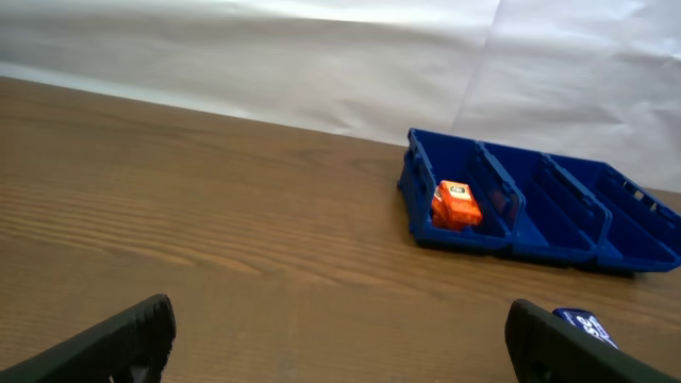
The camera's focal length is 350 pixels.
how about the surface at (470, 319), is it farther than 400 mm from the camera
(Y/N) N
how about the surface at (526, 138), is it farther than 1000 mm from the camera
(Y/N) N
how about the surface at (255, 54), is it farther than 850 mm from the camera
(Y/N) N
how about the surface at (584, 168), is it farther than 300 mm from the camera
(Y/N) Y
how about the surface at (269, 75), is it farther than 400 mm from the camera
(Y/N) Y
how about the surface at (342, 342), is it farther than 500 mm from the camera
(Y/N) N
